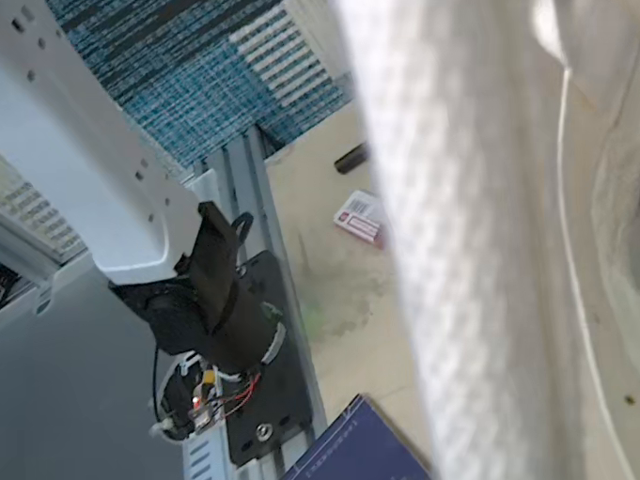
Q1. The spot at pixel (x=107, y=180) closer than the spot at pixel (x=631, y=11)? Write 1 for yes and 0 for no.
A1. 0

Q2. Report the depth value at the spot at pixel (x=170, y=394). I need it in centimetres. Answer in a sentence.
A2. In camera coordinates, the spot at pixel (x=170, y=394) has a depth of 61.3 cm.

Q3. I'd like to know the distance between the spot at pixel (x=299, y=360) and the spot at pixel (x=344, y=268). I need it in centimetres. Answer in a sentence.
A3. The segment joining the spot at pixel (x=299, y=360) and the spot at pixel (x=344, y=268) has a length of 9.0 cm.

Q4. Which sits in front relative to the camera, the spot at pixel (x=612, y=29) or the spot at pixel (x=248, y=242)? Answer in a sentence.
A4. Between the spot at pixel (x=612, y=29) and the spot at pixel (x=248, y=242), the one closer to the camera is the spot at pixel (x=612, y=29).

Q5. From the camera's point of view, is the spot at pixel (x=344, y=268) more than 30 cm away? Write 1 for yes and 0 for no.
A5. 1

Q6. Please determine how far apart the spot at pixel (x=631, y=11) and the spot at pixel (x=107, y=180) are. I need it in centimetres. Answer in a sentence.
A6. The spot at pixel (x=631, y=11) and the spot at pixel (x=107, y=180) sit about 30.8 cm from each other.

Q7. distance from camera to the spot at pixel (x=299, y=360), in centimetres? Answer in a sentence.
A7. Looking through the camera, the spot at pixel (x=299, y=360) is about 56.7 cm away.

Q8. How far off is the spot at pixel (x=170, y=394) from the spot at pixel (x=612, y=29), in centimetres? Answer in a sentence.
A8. The straight-line distance between the spot at pixel (x=612, y=29) and the spot at pixel (x=170, y=394) is 50.1 cm.

